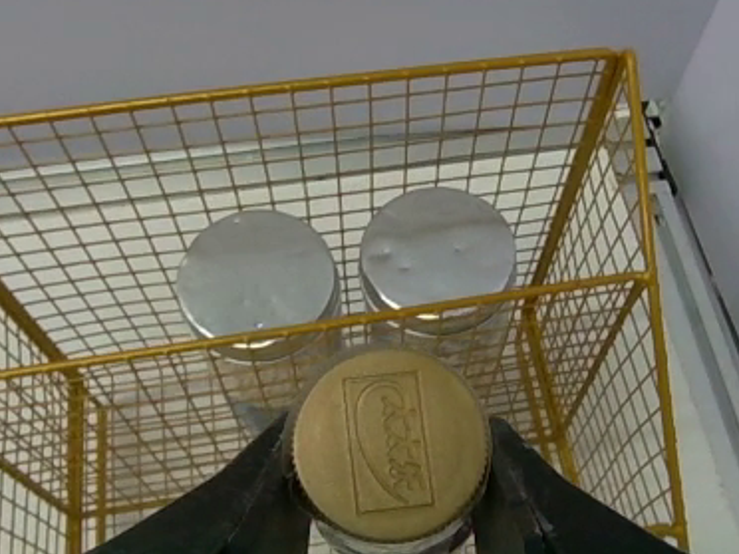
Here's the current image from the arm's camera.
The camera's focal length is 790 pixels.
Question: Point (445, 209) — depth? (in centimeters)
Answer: 29 centimeters

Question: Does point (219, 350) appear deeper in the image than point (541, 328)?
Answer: no

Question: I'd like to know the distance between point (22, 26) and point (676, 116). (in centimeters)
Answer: 43 centimeters

